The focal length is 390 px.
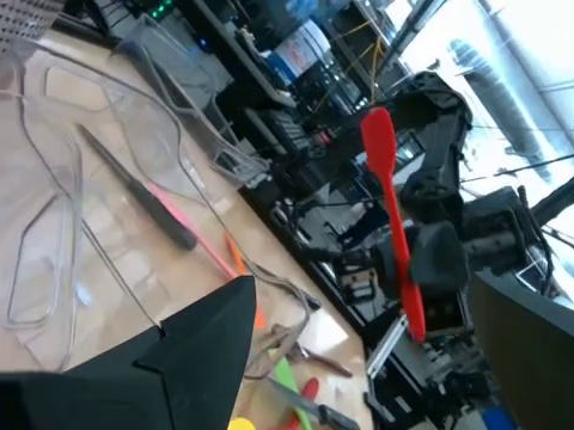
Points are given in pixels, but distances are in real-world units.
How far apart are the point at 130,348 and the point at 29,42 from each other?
1.324 ft

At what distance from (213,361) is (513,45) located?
15.852 feet

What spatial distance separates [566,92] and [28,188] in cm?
464.7

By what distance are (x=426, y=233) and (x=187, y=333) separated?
0.29 meters

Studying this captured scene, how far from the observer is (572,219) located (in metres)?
3.92

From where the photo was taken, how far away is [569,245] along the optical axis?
13.350 ft

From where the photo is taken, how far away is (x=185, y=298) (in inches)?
15.75

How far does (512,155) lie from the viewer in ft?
13.82

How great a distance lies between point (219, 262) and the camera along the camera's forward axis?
494mm

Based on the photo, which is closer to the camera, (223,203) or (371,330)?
(223,203)

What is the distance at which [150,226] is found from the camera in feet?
1.42

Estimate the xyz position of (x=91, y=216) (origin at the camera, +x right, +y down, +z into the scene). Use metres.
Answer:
(-0.175, 0.002, 0.365)

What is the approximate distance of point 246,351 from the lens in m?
0.10

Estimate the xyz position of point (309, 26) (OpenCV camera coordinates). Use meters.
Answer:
(0.069, -0.571, 1.175)

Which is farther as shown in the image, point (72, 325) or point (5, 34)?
point (5, 34)

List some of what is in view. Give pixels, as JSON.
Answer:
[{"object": "red utensil", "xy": [396, 222]}]

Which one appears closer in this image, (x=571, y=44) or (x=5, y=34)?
(x=5, y=34)

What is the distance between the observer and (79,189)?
0.38m
